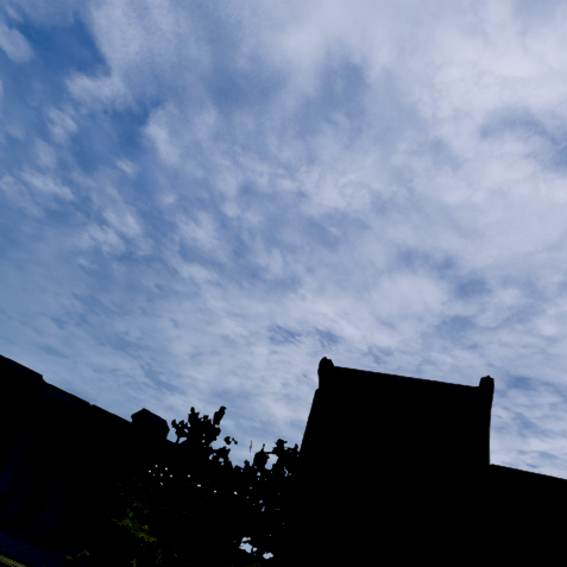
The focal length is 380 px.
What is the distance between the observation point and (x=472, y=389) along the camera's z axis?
35.7 feet

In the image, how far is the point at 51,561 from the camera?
11.8m

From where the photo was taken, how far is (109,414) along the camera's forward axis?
19976 millimetres

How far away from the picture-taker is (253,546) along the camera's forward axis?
787cm

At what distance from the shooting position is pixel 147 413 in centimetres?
1300

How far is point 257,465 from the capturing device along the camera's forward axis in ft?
23.4
